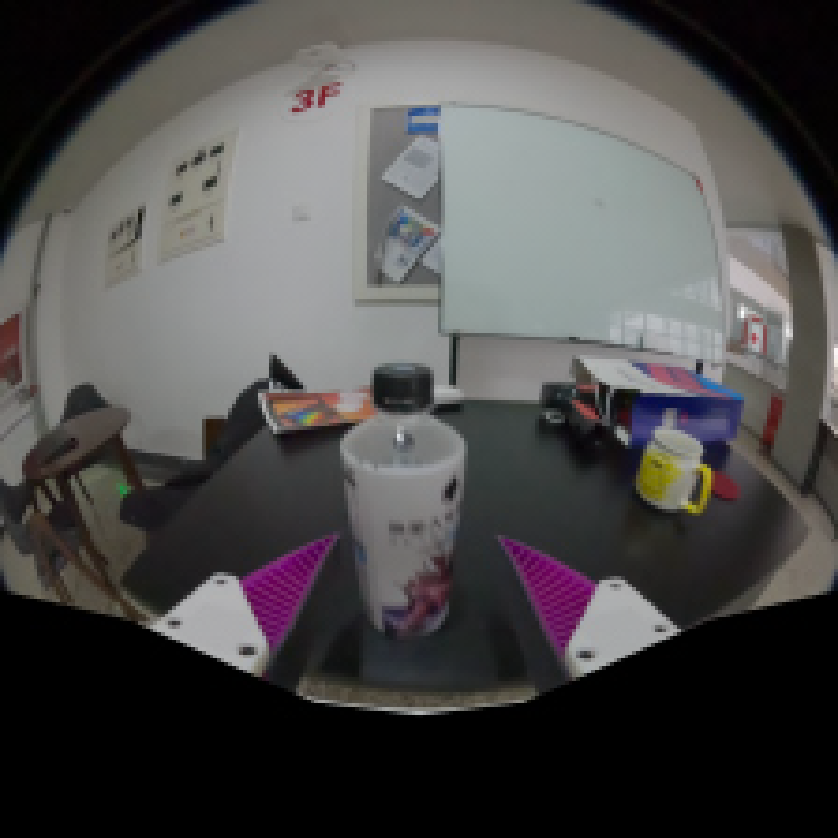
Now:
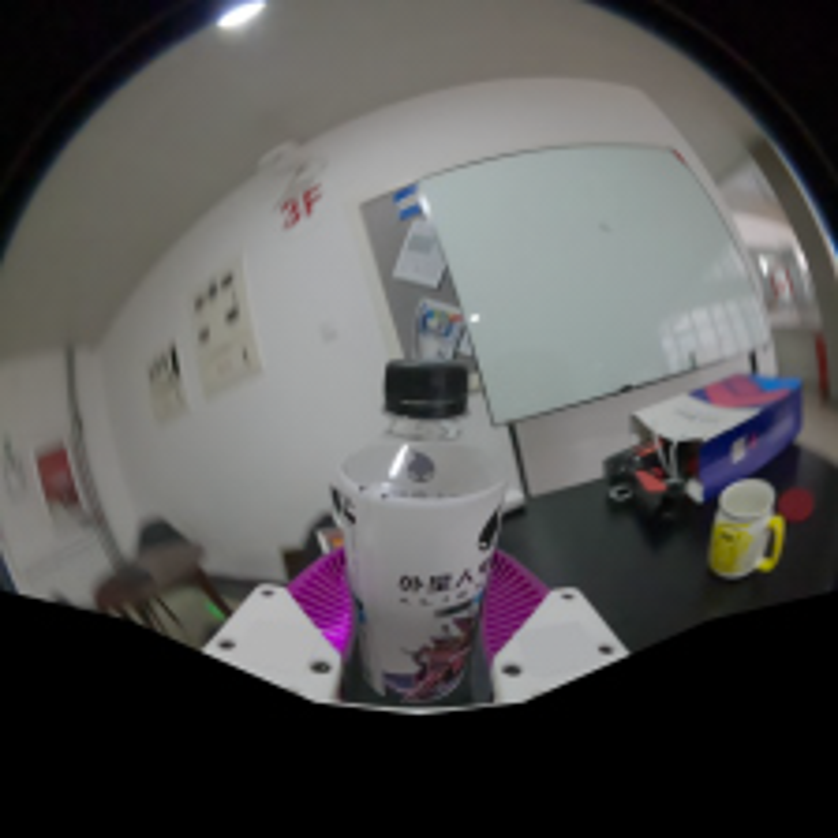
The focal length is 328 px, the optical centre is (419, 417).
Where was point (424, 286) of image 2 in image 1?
[407, 195]
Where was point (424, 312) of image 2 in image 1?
[399, 218]
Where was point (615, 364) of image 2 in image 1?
[568, 316]
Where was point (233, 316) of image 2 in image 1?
[211, 184]
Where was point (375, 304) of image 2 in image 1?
[355, 199]
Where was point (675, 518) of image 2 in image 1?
[603, 449]
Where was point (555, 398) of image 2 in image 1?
[504, 326]
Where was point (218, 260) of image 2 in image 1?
[215, 131]
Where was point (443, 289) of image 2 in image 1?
[425, 204]
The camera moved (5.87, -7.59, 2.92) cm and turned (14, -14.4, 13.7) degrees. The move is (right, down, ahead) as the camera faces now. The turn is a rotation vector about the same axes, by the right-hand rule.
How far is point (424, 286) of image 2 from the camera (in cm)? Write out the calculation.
Match in image 1: (407, 195)
Lens distortion: too large to triangulate
Depth by eye ≈ 130.8 cm
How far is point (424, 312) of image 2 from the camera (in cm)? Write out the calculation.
Match in image 1: (399, 218)
Lens distortion: too large to triangulate
Depth by eye ≈ 132.8 cm
